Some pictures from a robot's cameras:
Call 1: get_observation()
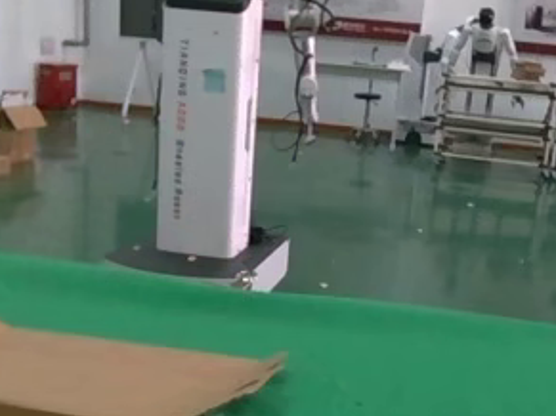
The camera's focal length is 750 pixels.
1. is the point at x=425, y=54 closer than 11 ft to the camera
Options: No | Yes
No
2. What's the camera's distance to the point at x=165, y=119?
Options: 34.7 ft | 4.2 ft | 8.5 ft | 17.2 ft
8.5 ft
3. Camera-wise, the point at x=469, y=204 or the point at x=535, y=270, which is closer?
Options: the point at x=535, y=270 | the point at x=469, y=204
the point at x=535, y=270
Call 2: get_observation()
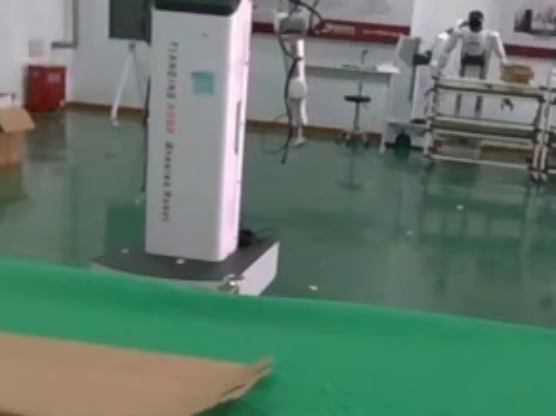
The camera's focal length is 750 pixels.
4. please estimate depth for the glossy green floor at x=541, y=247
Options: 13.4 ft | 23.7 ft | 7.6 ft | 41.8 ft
13.4 ft
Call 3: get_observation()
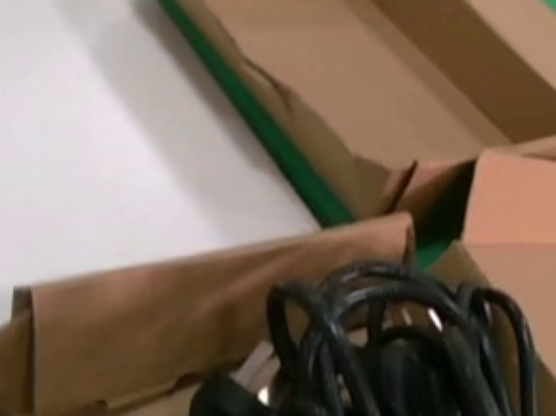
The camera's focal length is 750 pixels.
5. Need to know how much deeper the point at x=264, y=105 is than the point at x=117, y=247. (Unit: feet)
0.2 ft
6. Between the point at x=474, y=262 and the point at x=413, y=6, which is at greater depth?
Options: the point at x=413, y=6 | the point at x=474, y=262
the point at x=413, y=6
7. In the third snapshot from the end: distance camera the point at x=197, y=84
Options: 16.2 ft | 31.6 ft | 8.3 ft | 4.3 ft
8.3 ft
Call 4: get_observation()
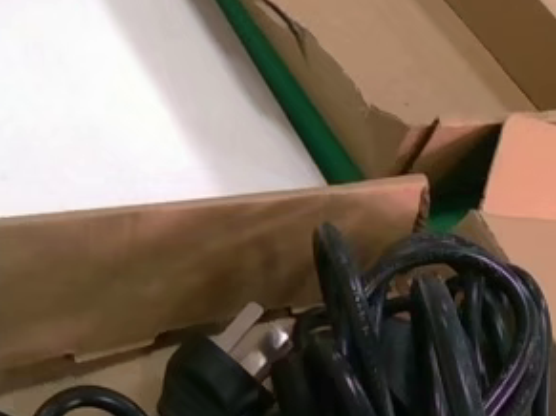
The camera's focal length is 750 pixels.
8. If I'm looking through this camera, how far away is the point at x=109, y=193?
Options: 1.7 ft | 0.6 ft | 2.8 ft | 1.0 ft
1.0 ft
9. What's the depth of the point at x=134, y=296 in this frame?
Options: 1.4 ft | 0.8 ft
0.8 ft
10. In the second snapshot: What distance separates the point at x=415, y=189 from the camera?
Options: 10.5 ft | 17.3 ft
17.3 ft
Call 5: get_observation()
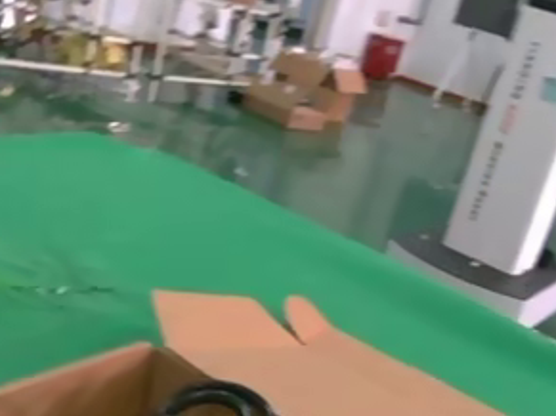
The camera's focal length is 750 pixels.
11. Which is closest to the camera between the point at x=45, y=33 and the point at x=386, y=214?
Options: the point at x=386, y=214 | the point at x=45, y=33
the point at x=386, y=214
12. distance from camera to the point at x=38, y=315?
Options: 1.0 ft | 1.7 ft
1.7 ft
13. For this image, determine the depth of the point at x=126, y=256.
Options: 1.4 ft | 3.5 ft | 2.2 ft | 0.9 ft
2.2 ft
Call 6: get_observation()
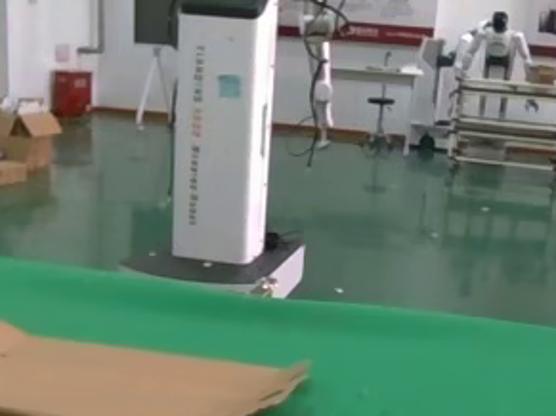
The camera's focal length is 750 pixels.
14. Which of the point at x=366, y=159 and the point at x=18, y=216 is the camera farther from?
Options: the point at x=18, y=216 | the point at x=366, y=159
the point at x=366, y=159
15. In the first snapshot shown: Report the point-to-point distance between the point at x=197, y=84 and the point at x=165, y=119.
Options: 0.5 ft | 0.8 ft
0.5 ft
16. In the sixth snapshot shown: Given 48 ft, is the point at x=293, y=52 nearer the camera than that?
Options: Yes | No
Yes
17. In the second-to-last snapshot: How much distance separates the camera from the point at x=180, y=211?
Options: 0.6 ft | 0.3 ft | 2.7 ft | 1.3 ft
2.7 ft
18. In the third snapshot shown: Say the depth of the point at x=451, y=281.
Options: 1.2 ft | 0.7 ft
1.2 ft
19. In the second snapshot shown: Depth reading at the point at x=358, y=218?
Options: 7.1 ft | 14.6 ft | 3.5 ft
14.6 ft
